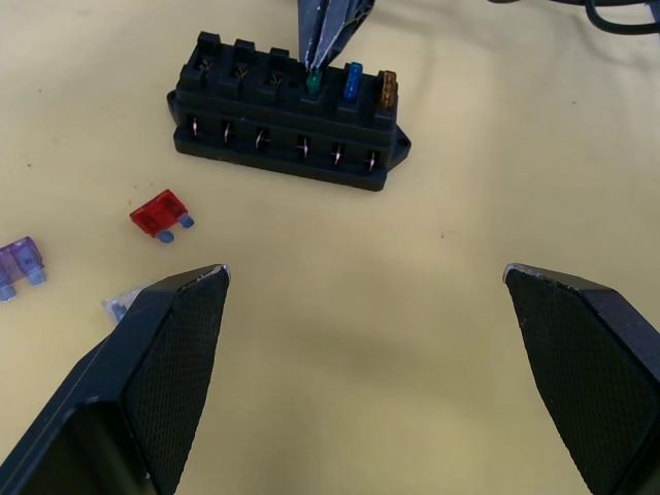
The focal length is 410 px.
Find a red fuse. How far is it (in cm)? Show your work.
Position in the image: (162, 216)
Opposite edges: (144, 232), (182, 204)
Size in the image = √((182 - 144)² + (232 - 204)²) = 47 px
Actual size ≈ 1.9 cm
Distance from the camera = focal length × actual size / size in the image = 410 × 1.9 / 47 = 16.6 cm
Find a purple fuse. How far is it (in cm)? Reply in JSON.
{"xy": [20, 260], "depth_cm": 15.4}
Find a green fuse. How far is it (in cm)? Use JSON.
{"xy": [310, 81], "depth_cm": 17.1}
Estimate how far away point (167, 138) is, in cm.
20.3
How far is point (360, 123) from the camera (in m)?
0.17
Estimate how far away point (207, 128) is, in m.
0.18
